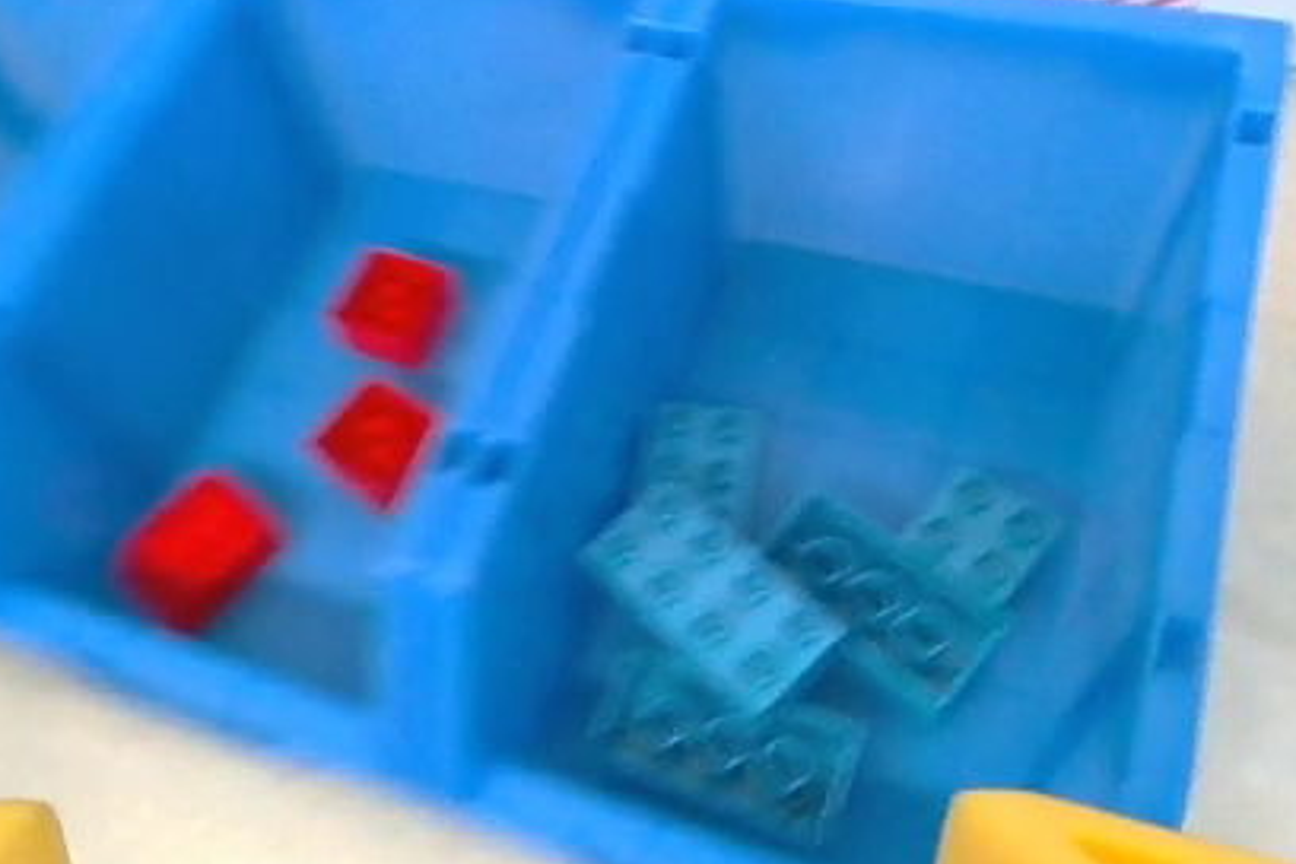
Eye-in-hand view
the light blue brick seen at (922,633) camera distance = 33.8 cm.
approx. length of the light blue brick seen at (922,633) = 6.5 cm.
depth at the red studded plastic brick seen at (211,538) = 39.0 cm.
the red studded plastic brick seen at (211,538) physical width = 4.8 cm.
